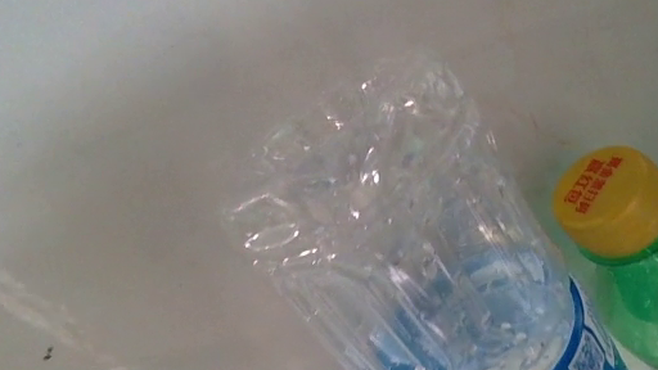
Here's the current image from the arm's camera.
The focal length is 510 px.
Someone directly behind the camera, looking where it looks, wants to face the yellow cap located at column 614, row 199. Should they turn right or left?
right
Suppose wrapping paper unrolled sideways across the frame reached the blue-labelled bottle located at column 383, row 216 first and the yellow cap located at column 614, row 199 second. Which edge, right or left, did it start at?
left
